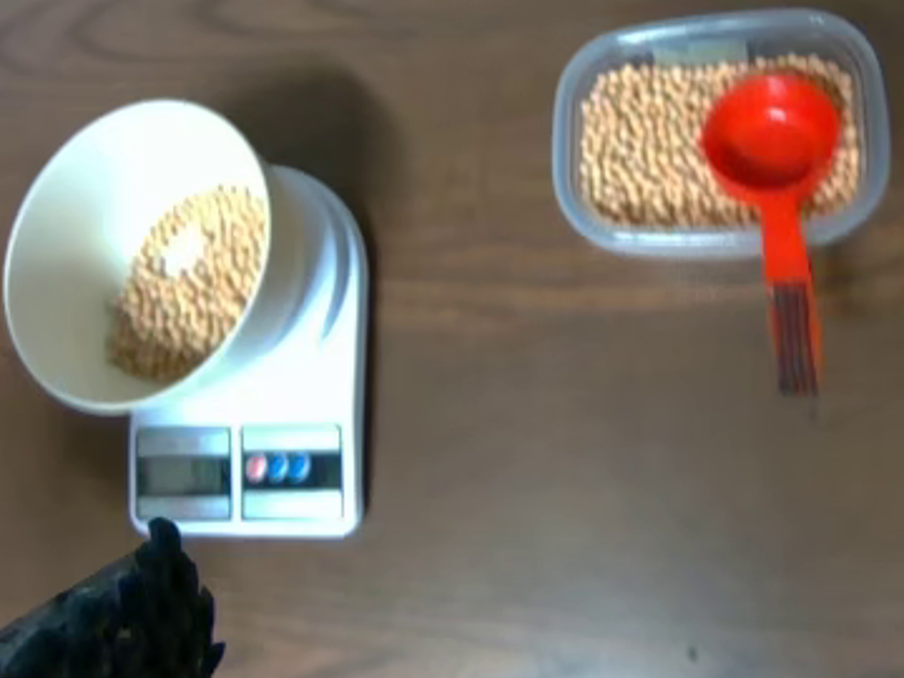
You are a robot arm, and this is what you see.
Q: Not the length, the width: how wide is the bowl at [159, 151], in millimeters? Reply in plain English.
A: The bowl at [159, 151] measures 166 mm across.
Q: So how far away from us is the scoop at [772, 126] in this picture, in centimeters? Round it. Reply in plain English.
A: From the viewpoint of this photo, the scoop at [772, 126] is 41 cm away.
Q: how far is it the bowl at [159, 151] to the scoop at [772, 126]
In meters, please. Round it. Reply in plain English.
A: As the crow flies, the bowl at [159, 151] to the scoop at [772, 126] is 0.35 m.
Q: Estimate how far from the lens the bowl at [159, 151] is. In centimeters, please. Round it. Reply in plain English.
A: Along the camera's viewing axis, the bowl at [159, 151] is 47 cm out.
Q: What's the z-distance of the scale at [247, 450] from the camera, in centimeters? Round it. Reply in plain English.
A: Measured from the camera, the scale at [247, 450] is 47 cm away.
